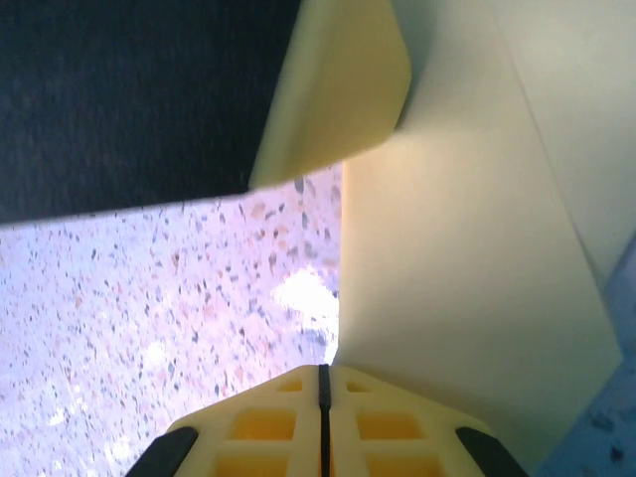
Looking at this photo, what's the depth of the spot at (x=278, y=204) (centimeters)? 10.0 centimeters.
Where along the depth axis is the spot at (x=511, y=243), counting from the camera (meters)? Estimated at 0.071 meters.
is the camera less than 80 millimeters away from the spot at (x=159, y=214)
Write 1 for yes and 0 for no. 0
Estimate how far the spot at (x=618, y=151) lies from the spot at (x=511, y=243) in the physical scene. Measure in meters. My estimate is 0.022 meters.
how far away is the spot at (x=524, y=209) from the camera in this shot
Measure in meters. Approximately 0.070 meters.
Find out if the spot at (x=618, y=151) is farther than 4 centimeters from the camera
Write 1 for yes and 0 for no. 1
